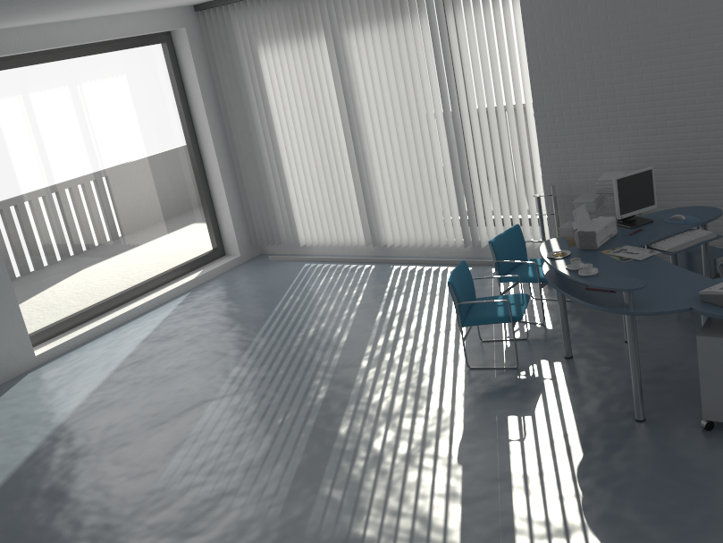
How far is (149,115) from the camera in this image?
937 centimetres

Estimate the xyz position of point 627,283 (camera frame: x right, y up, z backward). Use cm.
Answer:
(156, -7, -463)

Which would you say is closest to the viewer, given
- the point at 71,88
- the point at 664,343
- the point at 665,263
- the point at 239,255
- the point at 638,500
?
the point at 638,500

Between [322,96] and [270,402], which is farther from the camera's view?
[322,96]

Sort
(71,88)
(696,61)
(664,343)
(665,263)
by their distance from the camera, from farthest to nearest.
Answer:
(71,88) → (696,61) → (664,343) → (665,263)

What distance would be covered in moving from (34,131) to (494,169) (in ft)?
15.9

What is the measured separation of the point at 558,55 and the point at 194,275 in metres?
5.02

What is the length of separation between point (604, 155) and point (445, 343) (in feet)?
7.63

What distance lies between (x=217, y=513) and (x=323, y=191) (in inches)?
202

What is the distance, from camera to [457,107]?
8021mm

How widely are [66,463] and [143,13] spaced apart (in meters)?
5.25

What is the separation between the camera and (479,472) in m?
4.69

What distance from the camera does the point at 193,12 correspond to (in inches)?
371

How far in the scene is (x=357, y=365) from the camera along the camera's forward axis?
649 centimetres

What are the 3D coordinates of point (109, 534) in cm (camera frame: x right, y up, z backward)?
(-152, -158, -483)

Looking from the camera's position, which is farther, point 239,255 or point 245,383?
point 239,255

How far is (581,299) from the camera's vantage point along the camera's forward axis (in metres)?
4.91

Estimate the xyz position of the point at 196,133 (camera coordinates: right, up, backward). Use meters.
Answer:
(-2.06, 1.72, -9.86)

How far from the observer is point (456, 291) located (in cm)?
587

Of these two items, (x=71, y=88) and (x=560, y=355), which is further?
(x=71, y=88)

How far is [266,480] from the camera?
5.07 meters

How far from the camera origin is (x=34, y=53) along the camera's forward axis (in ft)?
26.6

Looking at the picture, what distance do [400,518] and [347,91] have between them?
542cm
